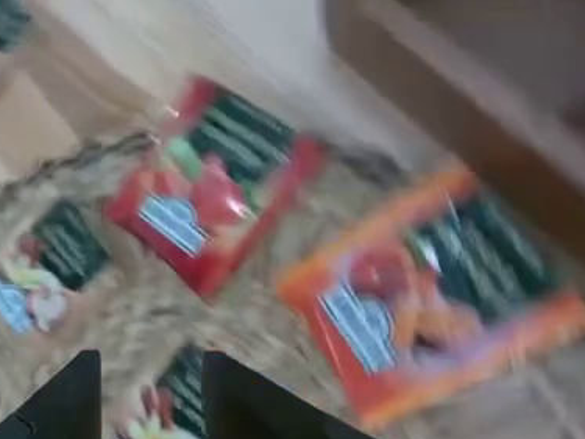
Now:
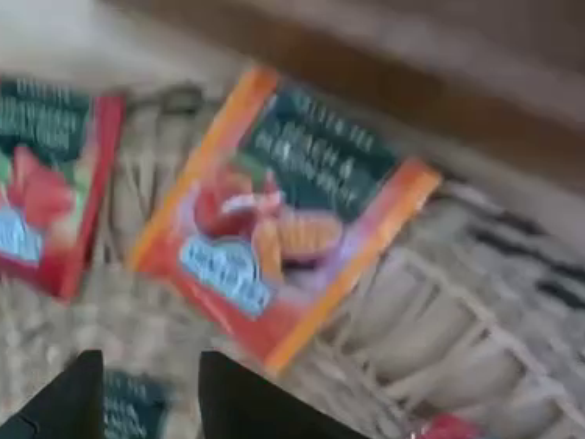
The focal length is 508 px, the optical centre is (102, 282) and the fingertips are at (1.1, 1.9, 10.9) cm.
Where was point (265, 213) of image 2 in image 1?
[417, 290]
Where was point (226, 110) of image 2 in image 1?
[414, 193]
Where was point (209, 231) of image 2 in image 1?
[358, 287]
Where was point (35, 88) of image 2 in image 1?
[245, 111]
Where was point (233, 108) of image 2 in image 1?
[421, 194]
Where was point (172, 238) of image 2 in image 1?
[321, 279]
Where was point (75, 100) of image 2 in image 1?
[278, 135]
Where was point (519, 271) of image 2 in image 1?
out of view
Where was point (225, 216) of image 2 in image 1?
[378, 279]
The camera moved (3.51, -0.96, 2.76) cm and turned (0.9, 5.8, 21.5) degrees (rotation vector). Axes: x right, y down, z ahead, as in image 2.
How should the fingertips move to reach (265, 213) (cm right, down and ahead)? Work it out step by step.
In image 1: (417, 290)
Lens distortion: small
With the camera's turn undone = (417, 290) rotated by (-0.9, -5.8, -21.5) degrees = (334, 197)
Parallax in x = 334 - 265 = 69 px
Pixels from centre = 334 - 102 = 232 px
Depth = (focal length * move right - pixels from centre * move ahead) / parallax = (508 * 3.51 - 232 * 2.76) / 69 = (1783.08 - 640.32) / 69 = 1142.76 / 69 = 16.6 cm
Right of the camera = (x - centre x) * depth / focal length = (265 - 102) * 16.6 / 508 = 5.3 cm
Down from the camera = (y - centre y) * depth / focal length = (213 - 282) * 16.6 / 508 = -2.3 cm
From the fingertips = (right, down, depth) - fingertips = (5.3, -2.3, 16.6) - (1.1, 1.9, 10.9) = (4.2, -4.2, 5.7) cm
Between the fingers? no
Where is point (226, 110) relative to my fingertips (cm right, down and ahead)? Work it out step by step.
In image 1: (414, 193)
Lens distortion: small
With the camera's turn undone = (414, 193) rotated by (-0.9, -5.8, -21.5) degrees = (298, 112)
Parallax in x = 298 - 226 = 72 px
Pixels from centre = 298 - 102 = 196 px
Depth = (focal length * move right - pixels from centre * move ahead) / parallax = (508 * 3.51 - 196 * 2.76) / 72 = (1783.08 - 540.96) / 72 = 1242.12 / 72 = 17.3 cm
Right of the camera = (x - centre x) * depth / focal length = (226 - 102) * 17.3 / 508 = 4.2 cm
Down from the camera = (y - centre y) * depth / focal length = (110 - 282) * 17.3 / 508 = -5.9 cm
From the fingertips = (right, down, depth) - fingertips = (4.2, -5.9, 17.3) - (1.1, 1.9, 10.9) = (3.1, -7.8, 6.4) cm
Between the fingers? no
